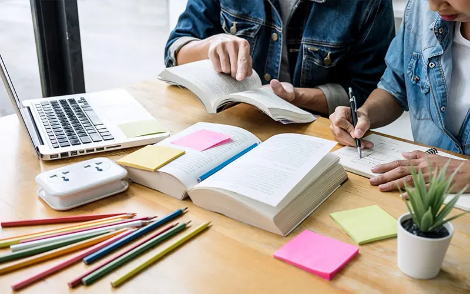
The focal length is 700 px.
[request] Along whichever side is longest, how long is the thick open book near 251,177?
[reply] Around 28.7 centimeters long.
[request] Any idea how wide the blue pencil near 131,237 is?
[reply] 0.7 centimeters wide.
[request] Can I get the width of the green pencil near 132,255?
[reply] The green pencil near 132,255: about 0.8 centimeters.
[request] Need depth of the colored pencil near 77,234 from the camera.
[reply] It's roughly 80.8 centimeters from the lens.
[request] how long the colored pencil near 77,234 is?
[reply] I'd put the colored pencil near 77,234 at 16.1 centimeters.
